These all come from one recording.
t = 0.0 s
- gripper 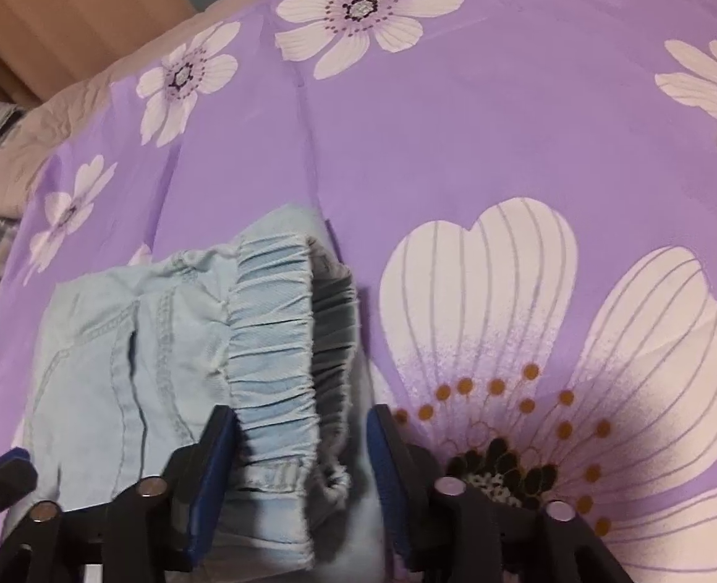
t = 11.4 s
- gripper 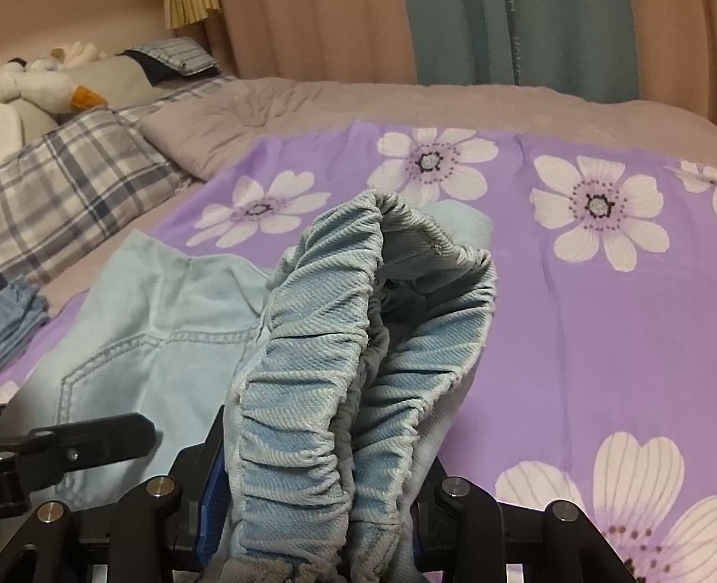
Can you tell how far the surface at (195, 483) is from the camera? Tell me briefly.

Somewhere near 72 mm.

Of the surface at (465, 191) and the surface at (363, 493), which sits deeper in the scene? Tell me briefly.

I think the surface at (465, 191).

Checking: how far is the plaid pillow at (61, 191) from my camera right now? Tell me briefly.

About 622 mm from the camera.

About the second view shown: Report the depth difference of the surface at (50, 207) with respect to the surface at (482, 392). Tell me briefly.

About 305 mm further away.

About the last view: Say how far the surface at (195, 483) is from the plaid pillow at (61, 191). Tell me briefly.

roughly 857 mm

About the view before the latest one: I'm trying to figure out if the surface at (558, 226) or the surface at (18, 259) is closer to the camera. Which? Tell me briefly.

Looks like the surface at (558, 226).

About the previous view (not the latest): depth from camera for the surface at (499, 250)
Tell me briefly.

It's 156 mm away.

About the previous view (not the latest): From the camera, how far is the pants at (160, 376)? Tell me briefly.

Estimated at 143 mm.

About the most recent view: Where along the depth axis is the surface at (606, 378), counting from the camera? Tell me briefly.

It's 282 mm away.

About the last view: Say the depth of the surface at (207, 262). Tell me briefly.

That's 185 mm.

